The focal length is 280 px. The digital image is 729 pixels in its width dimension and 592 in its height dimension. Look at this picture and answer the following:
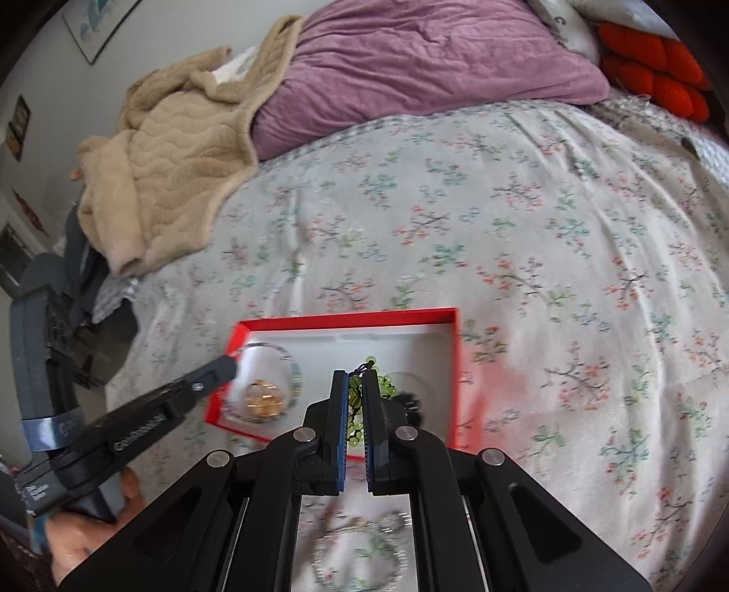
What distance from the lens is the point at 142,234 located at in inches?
21.96

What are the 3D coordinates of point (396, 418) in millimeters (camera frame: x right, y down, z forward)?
(13, 37, 89)

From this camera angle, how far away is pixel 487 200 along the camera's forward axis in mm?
256

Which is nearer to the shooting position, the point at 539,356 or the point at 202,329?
the point at 539,356

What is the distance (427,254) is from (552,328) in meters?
0.13

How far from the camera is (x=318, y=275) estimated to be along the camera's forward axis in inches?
11.73

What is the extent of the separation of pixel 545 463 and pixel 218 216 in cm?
55.4

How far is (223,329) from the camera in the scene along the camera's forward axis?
30.9 centimetres

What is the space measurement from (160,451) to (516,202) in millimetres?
494

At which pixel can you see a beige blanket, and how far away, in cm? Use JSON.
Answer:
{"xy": [173, 150], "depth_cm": 55.6}

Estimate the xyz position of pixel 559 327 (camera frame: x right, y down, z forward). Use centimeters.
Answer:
(15.3, 1.5, 17.0)

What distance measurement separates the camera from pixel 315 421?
3.45 inches

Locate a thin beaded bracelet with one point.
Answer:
[286,358]

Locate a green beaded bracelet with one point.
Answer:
[387,385]

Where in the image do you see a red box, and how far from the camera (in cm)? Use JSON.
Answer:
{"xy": [449, 360], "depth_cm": 15.9}

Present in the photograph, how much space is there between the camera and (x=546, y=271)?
19.6 centimetres

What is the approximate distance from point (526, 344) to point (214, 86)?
90.6cm

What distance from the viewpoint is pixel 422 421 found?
0.14 metres

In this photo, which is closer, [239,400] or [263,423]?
[263,423]

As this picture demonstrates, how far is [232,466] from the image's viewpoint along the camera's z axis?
6.2 centimetres

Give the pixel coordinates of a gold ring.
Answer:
[264,399]

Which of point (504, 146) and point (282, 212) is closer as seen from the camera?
point (504, 146)
